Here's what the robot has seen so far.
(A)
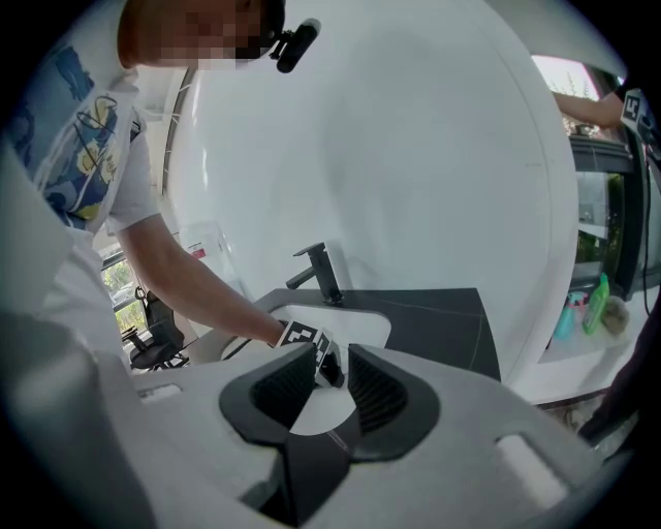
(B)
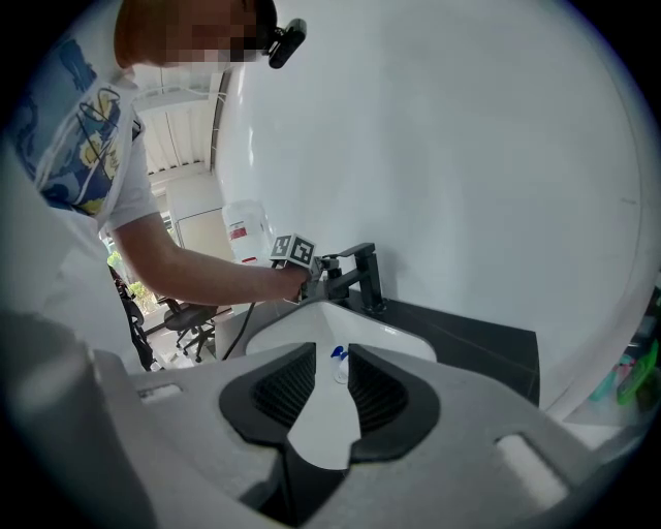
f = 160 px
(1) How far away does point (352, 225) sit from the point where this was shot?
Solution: 46.4 centimetres
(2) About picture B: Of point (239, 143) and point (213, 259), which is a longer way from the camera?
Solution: Point (239, 143)
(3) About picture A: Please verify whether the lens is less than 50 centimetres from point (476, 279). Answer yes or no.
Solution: Yes
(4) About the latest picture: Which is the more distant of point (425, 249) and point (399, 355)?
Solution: Point (425, 249)
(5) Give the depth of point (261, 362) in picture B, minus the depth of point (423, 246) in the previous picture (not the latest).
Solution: -26.9 centimetres
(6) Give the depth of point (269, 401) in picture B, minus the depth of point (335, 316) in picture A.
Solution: -36.7 centimetres
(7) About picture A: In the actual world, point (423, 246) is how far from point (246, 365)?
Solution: 39.0 centimetres
